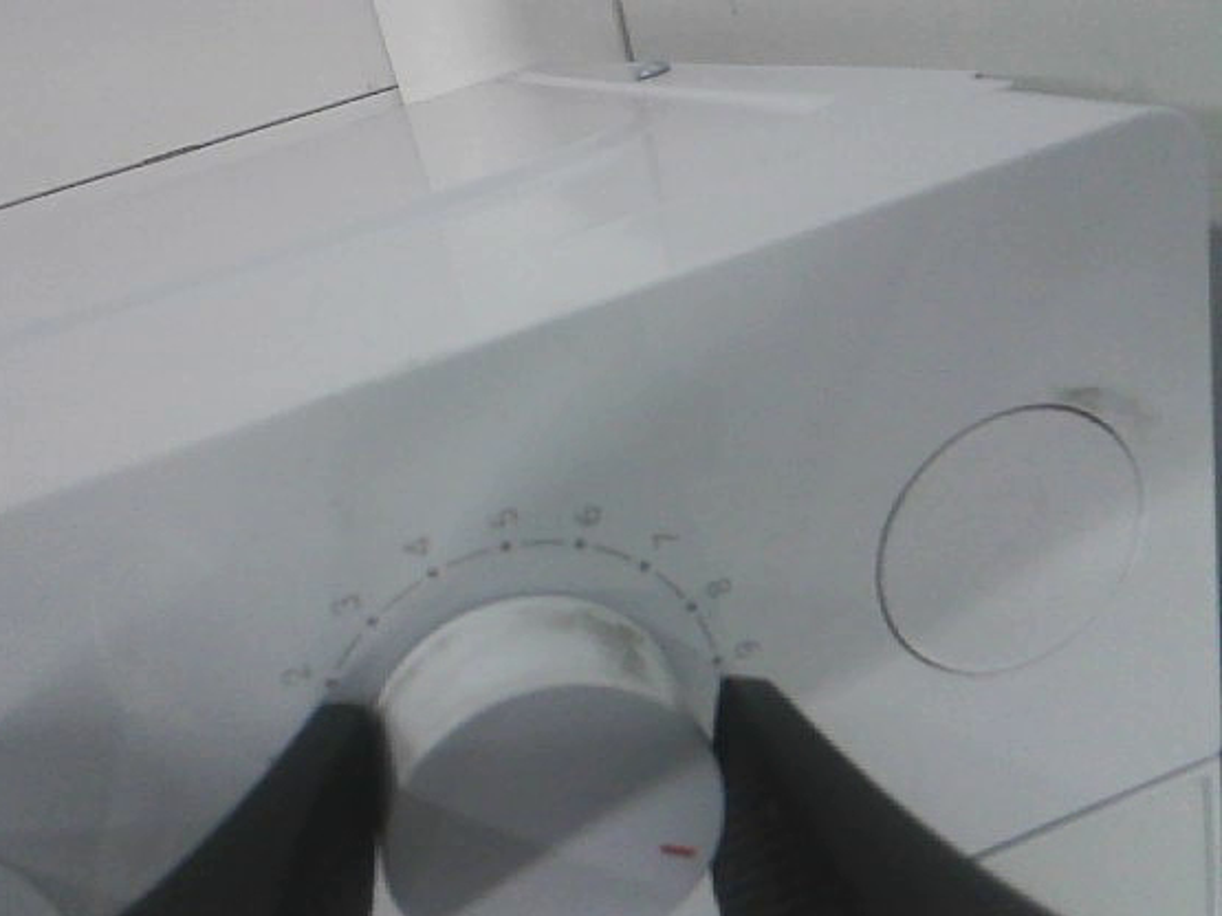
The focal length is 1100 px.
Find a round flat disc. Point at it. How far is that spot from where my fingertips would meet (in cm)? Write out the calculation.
Where the fingertips would meet: pixel (519, 775), depth ~ 12.0 cm
Round flat disc: pixel (1013, 540), depth ~ 13.3 cm
Forward = object depth - fingertip depth = 13.3 - 12.0 = 1.3 cm
Right of the fingertips ~ 5.9 cm
Down from the fingertips ~ -2.5 cm
Total distance = sqrt(forward**2 + right**2 + down**2) = sqrt(1.3**2 + 5.9**2 + (-2.5)**2) = 6.5 cm
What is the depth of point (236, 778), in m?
0.120
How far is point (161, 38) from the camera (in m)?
0.740
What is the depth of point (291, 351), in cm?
12.5
